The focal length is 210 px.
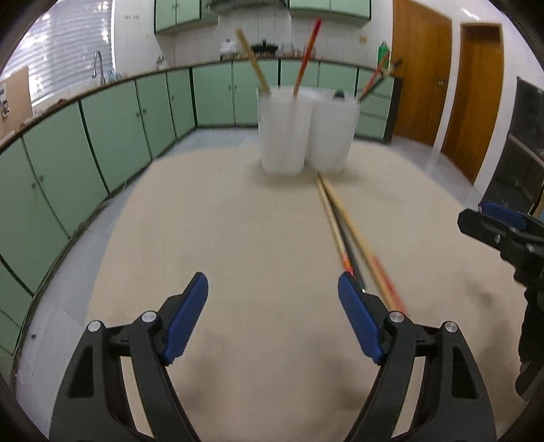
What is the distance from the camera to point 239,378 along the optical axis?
0.371ft

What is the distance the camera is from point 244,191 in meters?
0.274

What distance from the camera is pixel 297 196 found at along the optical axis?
26.6cm

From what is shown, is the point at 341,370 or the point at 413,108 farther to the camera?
the point at 413,108

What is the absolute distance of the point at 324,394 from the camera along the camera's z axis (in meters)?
0.103

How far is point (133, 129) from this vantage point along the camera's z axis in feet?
3.780

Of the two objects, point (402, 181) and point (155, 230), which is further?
point (402, 181)

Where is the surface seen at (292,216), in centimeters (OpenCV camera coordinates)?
(2.1, -0.7, 23.7)

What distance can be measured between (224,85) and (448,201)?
2.173 meters

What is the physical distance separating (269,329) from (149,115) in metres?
1.764

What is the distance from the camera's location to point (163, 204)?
0.837 ft

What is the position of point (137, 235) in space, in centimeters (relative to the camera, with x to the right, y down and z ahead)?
(-16.3, 1.5, 21.2)

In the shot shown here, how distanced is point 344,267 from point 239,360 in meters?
0.122

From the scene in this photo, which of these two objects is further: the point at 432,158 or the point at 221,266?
the point at 432,158

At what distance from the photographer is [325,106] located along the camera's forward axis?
0.241 metres

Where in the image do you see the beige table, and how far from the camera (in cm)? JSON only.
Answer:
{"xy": [221, 221], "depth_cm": 23.0}

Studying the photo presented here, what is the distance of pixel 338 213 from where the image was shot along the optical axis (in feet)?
0.793

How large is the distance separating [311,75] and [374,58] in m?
1.002
